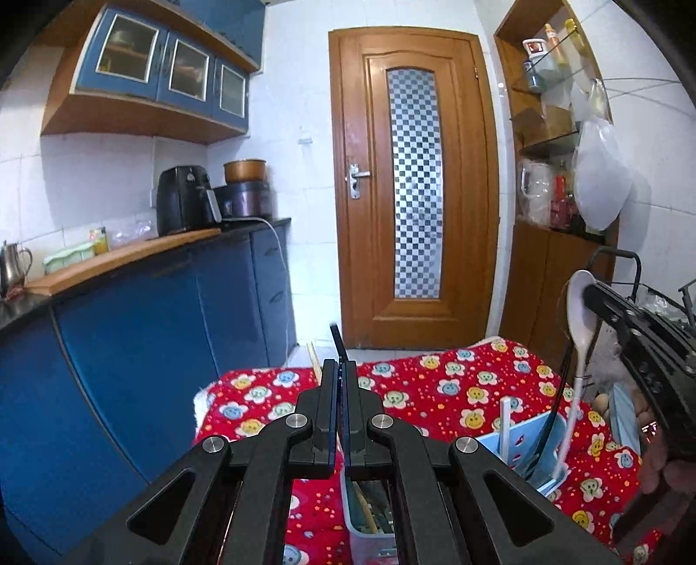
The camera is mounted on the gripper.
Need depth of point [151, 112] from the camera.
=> 62.9 cm
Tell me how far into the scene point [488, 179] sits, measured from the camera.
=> 115.1 cm
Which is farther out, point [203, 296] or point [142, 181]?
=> point [142, 181]
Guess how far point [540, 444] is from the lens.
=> 16.9 cm
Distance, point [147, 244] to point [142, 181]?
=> 63.5 cm
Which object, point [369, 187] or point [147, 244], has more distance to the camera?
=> point [369, 187]
